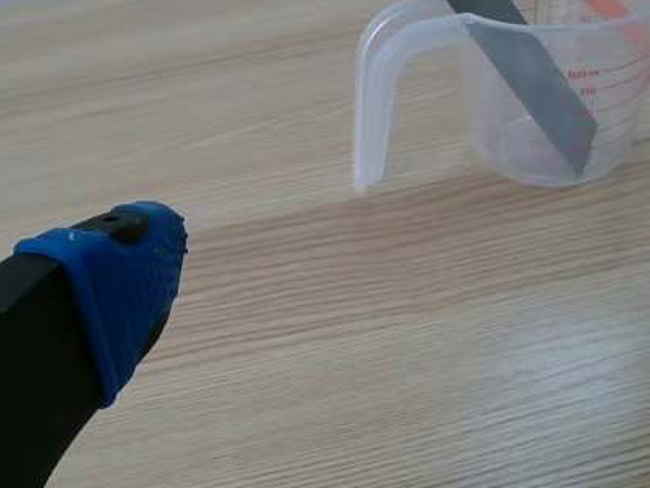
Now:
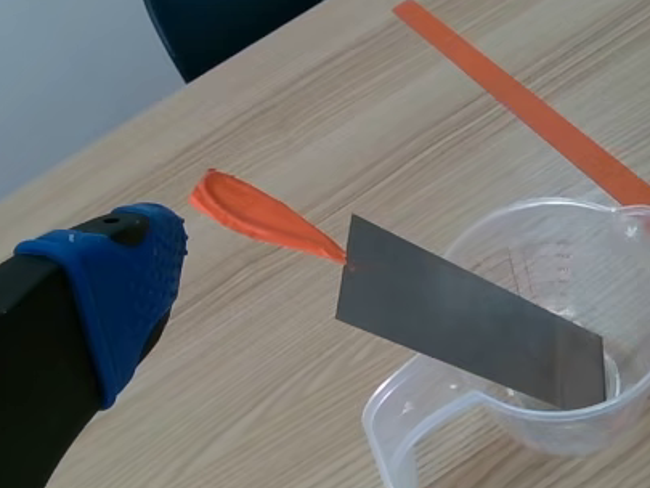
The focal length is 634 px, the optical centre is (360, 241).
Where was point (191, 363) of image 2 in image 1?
[216, 89]
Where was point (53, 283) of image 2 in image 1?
on the gripper
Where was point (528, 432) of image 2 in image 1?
[503, 116]
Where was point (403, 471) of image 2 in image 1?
[378, 102]
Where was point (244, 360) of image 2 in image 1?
[264, 94]
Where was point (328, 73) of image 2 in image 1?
out of view
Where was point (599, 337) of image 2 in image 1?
[595, 124]
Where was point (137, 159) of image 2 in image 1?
out of view
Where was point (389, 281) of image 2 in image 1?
out of view
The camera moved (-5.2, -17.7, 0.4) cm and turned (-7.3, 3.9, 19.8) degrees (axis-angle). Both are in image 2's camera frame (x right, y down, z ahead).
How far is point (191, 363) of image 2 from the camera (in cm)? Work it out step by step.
Same point in image 1: (216, 89)
Lens distortion: small
Corrected for the turn = (216, 89) rotated by (7.3, -3.9, -19.8) degrees = (105, 68)
Shift in y = 68 - 363 = -295 px
Pixels from centre = 68 - 241 = -173 px
Depth = (focal length × move down - pixels from centre × move ahead) / shift = (634 × (-17.7) - (-173) × 0.4) / (-295) = (-11221.8 - (-69.2)) / (-295) = -11152.6 / (-295) = 37.8 cm
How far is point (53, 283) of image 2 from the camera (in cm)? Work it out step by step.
Same point in image 1: it moves with the camera, so can't triangulate
Depth ≈ 8.6 cm
